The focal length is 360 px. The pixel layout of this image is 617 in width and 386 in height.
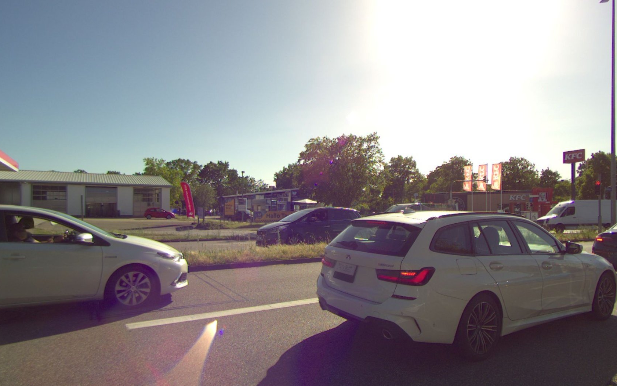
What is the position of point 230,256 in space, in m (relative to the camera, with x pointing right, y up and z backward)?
(-1.97, -1.54, -9.05)

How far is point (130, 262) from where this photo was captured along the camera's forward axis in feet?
16.7

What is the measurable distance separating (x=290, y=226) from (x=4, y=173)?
5265 cm

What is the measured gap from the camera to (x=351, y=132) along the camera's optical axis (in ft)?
111

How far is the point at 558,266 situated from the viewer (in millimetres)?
4502

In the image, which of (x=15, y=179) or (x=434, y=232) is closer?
(x=434, y=232)

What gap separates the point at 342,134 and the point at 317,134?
2.87 m

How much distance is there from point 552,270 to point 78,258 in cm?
600

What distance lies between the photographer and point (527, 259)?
4197 millimetres

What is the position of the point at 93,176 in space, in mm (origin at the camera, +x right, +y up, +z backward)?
(-31553, 2414, -52245)

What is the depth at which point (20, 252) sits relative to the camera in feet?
14.5

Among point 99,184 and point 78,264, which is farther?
point 99,184

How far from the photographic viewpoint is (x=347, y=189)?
31.9 meters

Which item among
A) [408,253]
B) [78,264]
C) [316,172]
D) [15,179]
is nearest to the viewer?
[408,253]

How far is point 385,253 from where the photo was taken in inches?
137

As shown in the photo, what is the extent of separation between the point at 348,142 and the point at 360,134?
7.64 ft

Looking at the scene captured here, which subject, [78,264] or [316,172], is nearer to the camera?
[78,264]

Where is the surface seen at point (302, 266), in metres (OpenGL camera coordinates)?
(-0.14, -1.71, -8.78)

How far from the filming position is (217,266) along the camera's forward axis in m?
8.59

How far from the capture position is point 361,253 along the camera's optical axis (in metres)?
3.65

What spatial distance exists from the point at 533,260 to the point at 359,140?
28.7 meters

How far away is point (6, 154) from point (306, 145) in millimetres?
28711

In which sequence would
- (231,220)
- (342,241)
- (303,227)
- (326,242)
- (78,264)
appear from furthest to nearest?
(231,220), (303,227), (78,264), (326,242), (342,241)
